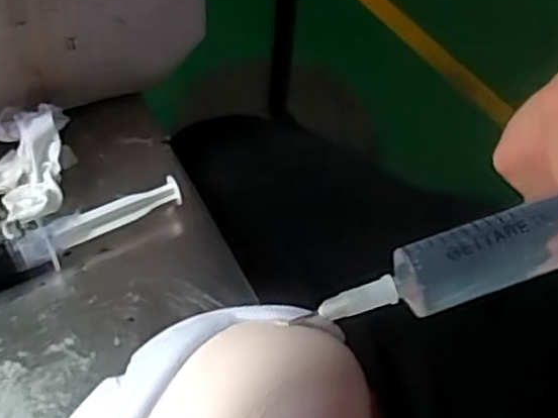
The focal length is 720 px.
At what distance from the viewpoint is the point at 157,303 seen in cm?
34.2

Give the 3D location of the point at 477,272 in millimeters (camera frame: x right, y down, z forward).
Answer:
(45, 14, 163)

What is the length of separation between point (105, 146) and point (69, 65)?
0.05 metres

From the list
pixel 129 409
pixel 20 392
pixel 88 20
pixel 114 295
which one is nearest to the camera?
pixel 129 409

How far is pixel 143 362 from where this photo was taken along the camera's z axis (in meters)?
0.16

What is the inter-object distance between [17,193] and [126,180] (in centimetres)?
5.9

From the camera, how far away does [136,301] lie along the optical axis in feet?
1.12

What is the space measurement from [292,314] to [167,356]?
0.098 feet

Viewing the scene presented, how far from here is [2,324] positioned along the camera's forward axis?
33.1 centimetres

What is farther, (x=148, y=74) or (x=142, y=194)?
(x=148, y=74)

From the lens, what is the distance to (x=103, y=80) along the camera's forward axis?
16.32 inches

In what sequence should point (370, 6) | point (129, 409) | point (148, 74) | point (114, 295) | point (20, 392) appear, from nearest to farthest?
point (129, 409), point (20, 392), point (114, 295), point (148, 74), point (370, 6)

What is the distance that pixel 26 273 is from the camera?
1.133 ft

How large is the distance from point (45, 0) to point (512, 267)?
290 millimetres

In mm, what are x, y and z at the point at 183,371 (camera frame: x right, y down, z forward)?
(-21, 35, 156)

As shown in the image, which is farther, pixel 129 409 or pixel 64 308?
pixel 64 308

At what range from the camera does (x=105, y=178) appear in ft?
1.29

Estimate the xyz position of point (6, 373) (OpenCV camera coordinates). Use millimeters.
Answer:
(-120, 72, 315)

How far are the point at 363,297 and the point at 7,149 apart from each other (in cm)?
27.1

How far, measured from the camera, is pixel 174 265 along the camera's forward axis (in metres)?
0.36

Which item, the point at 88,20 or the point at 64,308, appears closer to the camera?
the point at 64,308

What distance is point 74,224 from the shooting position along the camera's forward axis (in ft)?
1.15

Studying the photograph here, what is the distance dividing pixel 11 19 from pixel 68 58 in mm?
40
